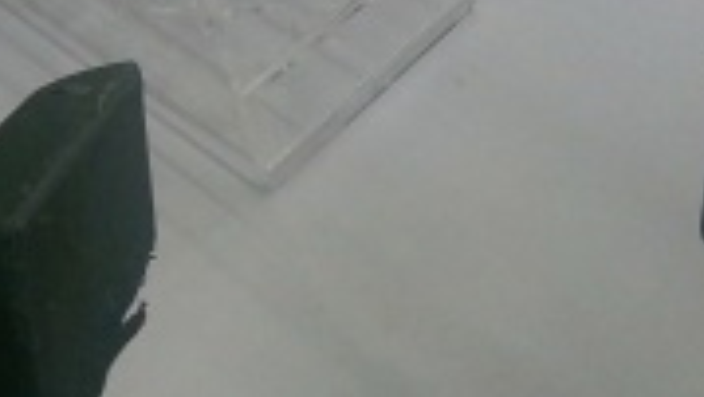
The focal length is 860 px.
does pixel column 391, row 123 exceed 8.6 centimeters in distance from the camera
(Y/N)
Y
